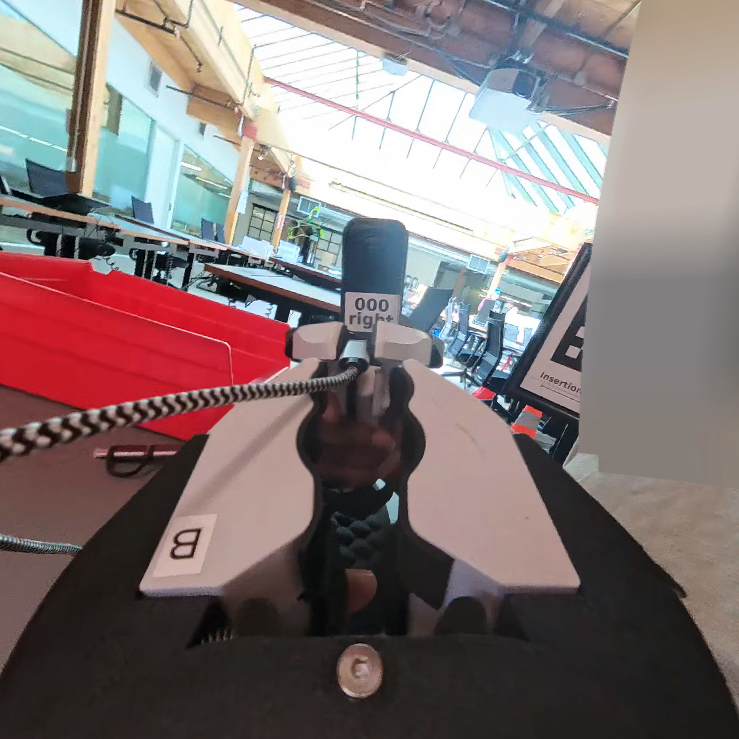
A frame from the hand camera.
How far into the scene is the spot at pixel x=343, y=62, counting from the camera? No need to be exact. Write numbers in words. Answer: five hundred four centimetres
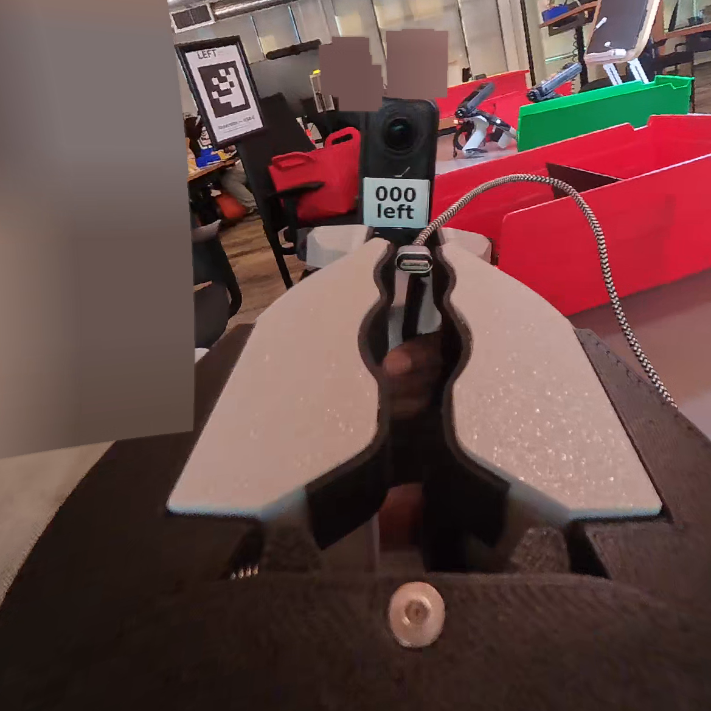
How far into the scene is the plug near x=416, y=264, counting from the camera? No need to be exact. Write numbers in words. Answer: fourteen centimetres
